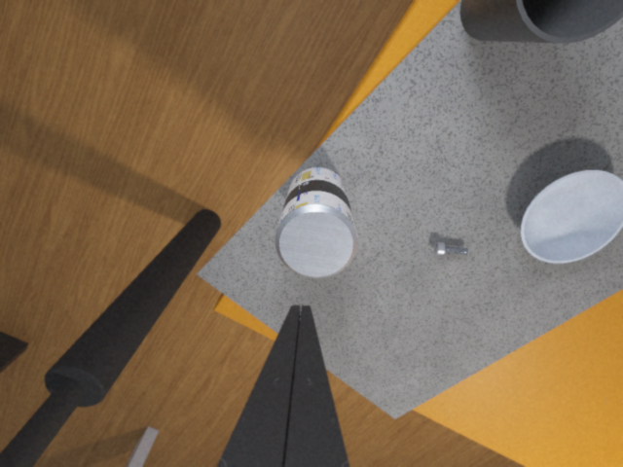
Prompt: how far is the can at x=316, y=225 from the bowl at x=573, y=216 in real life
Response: ~0.314 m.

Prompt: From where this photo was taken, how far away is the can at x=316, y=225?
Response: ~0.243 m.

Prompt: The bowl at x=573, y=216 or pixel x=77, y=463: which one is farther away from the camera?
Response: Pixel x=77, y=463.

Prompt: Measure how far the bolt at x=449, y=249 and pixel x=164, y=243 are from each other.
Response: ~0.985 m.

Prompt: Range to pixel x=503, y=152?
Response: ~0.334 m.

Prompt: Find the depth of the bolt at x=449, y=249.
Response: ~0.373 m.

